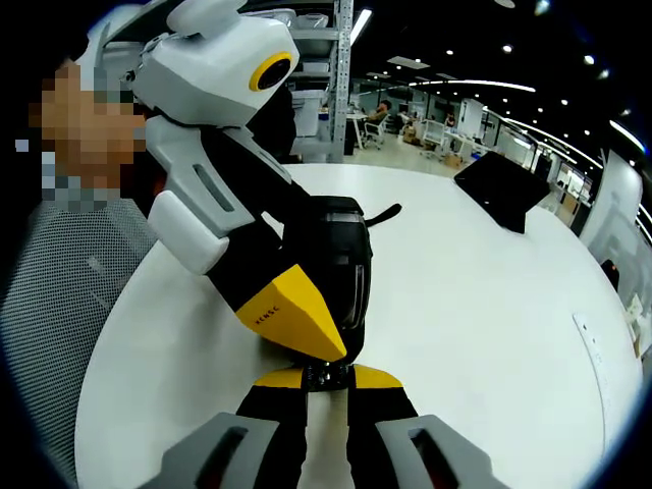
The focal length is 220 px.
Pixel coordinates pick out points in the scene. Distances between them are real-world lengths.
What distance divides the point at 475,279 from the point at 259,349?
22.6 centimetres

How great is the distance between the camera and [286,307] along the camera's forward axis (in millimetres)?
76

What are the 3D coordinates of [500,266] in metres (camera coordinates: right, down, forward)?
(0.228, 0.010, 0.221)

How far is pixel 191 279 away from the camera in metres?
0.19

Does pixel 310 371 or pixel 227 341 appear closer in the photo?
pixel 310 371

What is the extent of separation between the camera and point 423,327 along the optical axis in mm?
159

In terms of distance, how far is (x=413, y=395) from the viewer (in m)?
0.12

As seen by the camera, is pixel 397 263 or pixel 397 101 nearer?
pixel 397 263

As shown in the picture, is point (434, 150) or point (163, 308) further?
point (434, 150)

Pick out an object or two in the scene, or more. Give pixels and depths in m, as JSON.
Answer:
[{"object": "small blade hook", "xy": [328, 373], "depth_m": 0.108}, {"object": "case", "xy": [334, 261], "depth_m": 0.093}]

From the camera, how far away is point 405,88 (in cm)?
397.0

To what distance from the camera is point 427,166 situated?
3152mm

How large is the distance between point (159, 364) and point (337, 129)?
3.177ft

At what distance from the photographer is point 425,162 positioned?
3374 millimetres

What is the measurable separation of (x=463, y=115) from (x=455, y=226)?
5780 millimetres

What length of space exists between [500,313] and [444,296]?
7.2 cm

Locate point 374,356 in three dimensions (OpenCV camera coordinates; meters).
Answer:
(0.032, 0.070, 0.141)

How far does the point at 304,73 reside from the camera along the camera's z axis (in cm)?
145.2
